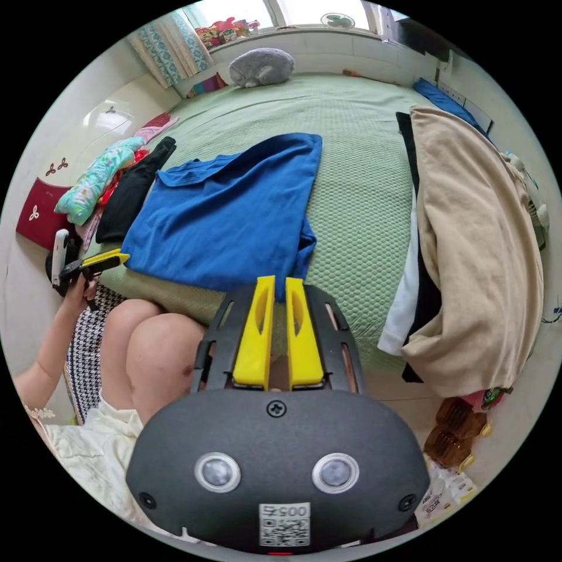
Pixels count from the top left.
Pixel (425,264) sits 12 centimetres from the camera.
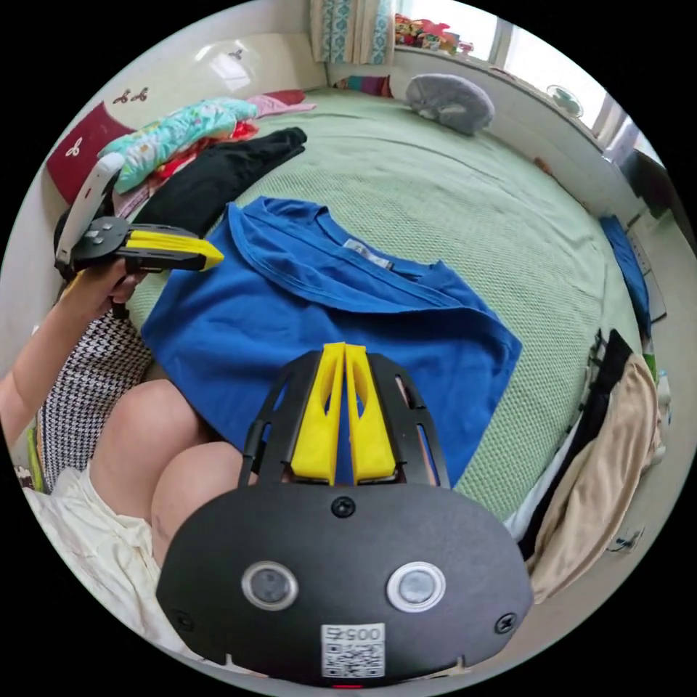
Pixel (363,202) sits 27 centimetres from the camera.
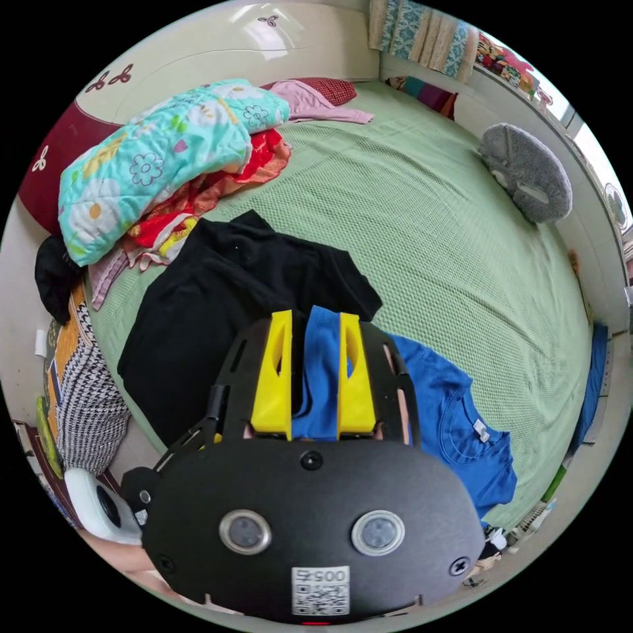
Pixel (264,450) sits 5 centimetres from the camera.
